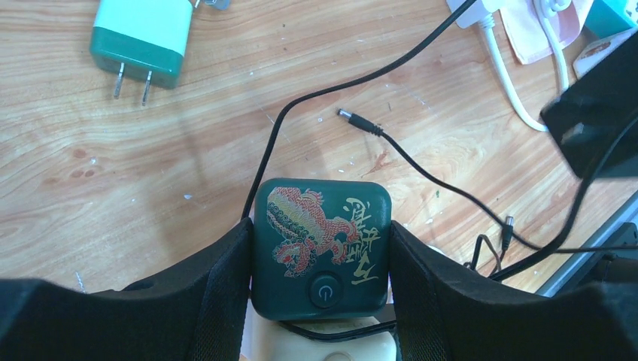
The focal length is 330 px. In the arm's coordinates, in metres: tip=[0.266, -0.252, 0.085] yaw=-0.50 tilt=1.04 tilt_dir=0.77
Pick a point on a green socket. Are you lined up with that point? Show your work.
Green socket: pixel (301, 207)
Spot straight below the gripper: (323, 224)
Error right in the image ≈ -0.019 m
Error up in the image ≈ 0.007 m
Image right, in the arm's axes = (cos(yaw), sin(yaw)) = (cos(-0.50), sin(-0.50)) = (0.878, -0.479)
Image up, in the arm's axes = (-sin(yaw), cos(yaw)) = (0.479, 0.878)
Move = error right × image right + error up × image up = -0.019 × (0.878, -0.479) + 0.007 × (0.479, 0.878) = (-0.013, 0.015) m
New position = tip + move = (0.266, -0.252) + (-0.013, 0.015) = (0.253, -0.237) m
Length of the move = √((-0.013)² + 0.015²) = 0.01985 m
Lined up (within 0.02 m)? 0.01985 < 0.02, so yes
